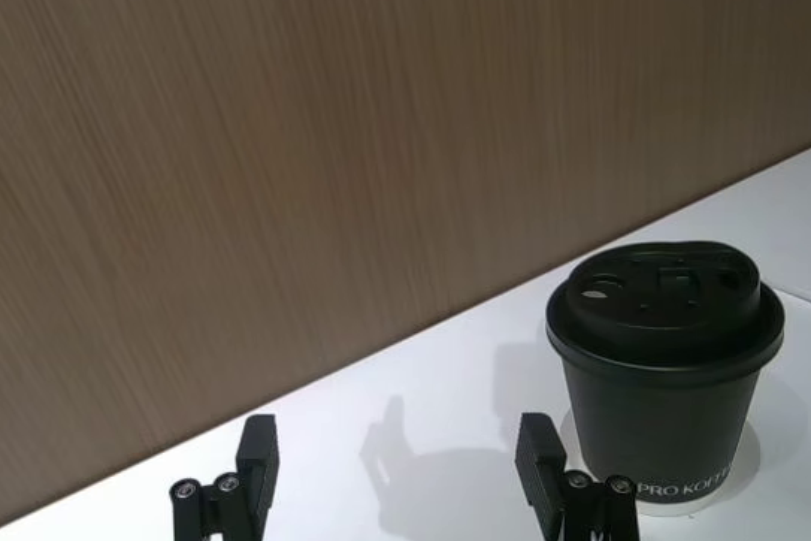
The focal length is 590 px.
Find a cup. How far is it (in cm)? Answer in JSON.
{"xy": [663, 371], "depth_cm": 20.4}
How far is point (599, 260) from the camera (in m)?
0.25
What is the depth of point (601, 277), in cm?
23.8
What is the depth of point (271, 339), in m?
0.40
